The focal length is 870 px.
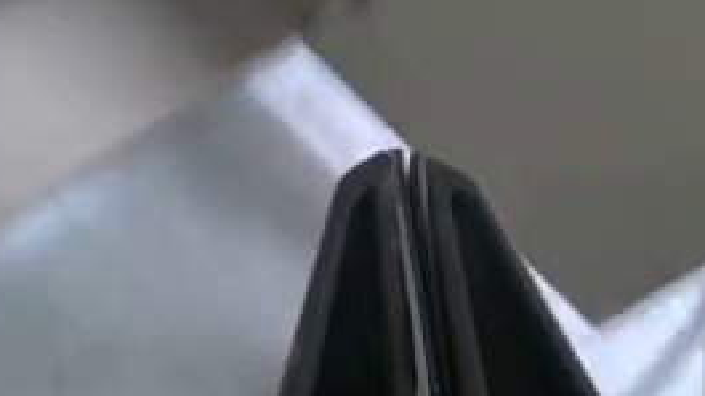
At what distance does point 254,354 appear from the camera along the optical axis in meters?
0.837

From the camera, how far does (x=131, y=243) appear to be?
32.26 inches

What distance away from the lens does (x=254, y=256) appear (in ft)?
2.863

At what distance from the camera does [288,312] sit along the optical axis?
2.839 ft

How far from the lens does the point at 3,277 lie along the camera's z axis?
2.492ft

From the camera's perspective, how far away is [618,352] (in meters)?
0.969

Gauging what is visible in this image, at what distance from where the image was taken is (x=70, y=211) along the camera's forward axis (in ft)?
2.640

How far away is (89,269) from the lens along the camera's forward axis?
793mm

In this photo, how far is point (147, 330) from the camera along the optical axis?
800 millimetres
